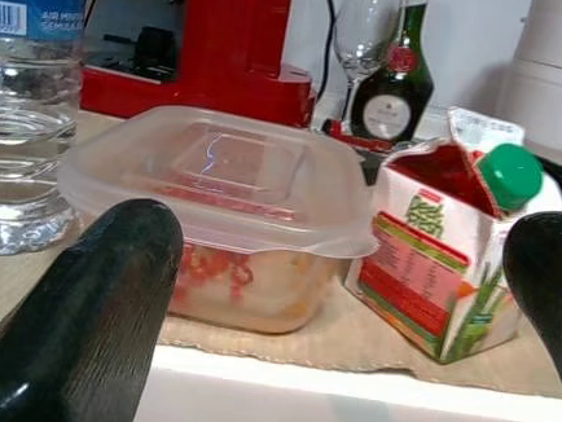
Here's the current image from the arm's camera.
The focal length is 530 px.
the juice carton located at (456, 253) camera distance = 0.226 m
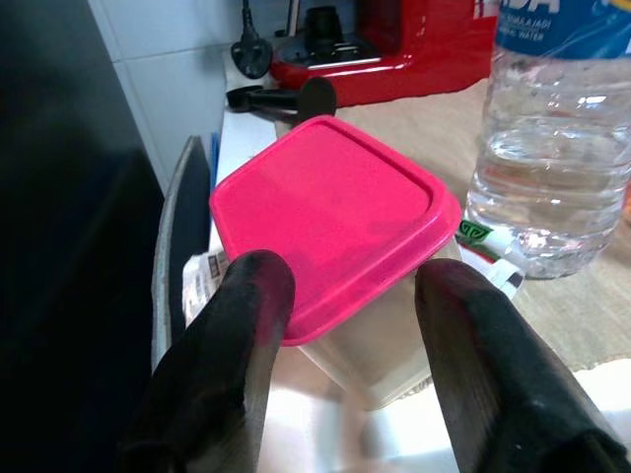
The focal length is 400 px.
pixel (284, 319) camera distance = 0.095 m
